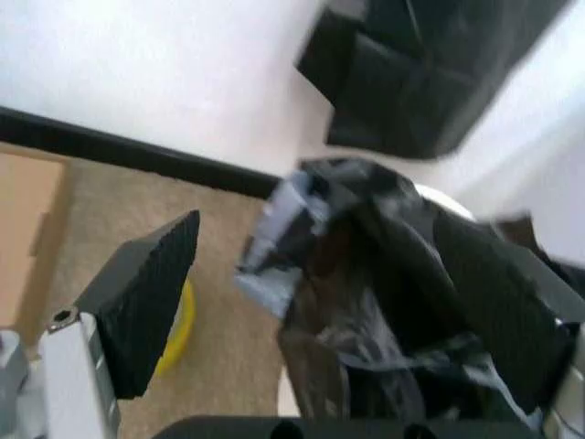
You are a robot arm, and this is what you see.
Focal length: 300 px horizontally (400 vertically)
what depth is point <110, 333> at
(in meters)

0.071

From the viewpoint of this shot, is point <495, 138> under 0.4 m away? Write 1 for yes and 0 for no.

0

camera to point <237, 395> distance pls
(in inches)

17.3

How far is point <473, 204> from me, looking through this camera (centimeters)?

69.0

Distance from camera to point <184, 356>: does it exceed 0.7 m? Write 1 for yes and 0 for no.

0

